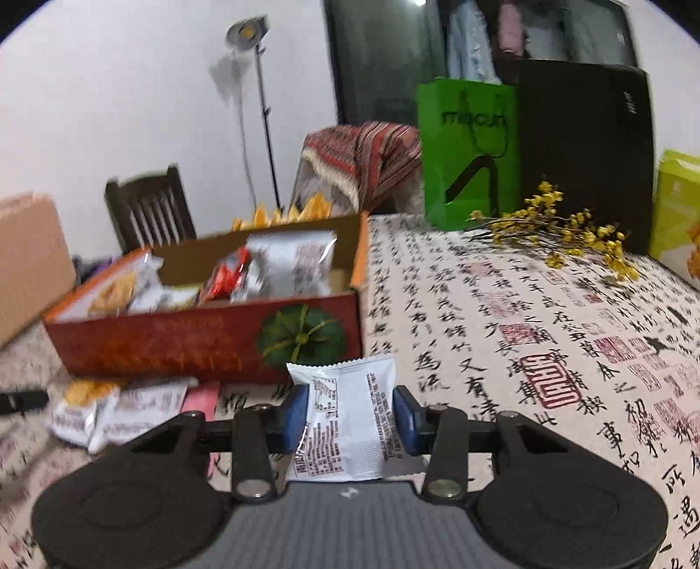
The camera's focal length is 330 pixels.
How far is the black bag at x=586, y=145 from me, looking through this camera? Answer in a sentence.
The camera is 0.372 m from the black bag at x=586, y=145.

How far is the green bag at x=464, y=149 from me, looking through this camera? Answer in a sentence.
The camera is 0.469 m from the green bag at x=464, y=149.

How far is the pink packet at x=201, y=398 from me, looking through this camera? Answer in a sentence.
The camera is 0.213 m from the pink packet at x=201, y=398.

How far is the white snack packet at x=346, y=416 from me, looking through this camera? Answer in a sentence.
The camera is 0.127 m from the white snack packet at x=346, y=416.

